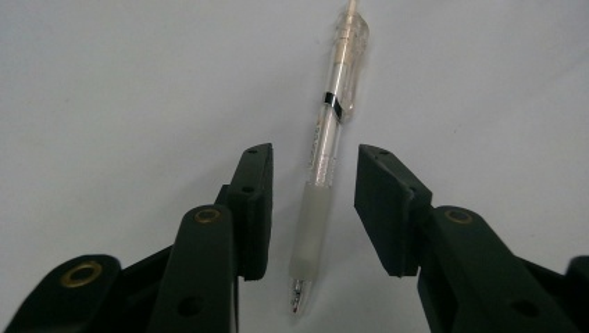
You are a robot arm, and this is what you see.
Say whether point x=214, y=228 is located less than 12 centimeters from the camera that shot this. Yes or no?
yes
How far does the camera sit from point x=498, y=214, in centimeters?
13.1
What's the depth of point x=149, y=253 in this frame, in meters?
0.139
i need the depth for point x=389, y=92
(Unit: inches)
5.7
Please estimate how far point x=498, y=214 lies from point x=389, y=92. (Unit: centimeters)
7.3
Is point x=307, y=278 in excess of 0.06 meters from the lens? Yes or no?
yes
